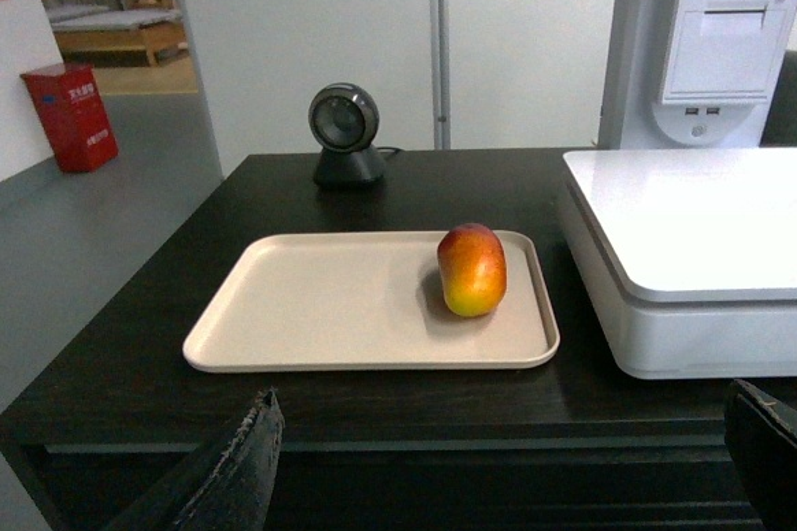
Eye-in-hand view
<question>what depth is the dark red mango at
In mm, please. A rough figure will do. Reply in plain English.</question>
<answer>Roughly 457 mm from the viewpoint.</answer>
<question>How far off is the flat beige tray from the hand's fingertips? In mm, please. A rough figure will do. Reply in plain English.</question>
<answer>Close to 419 mm.</answer>
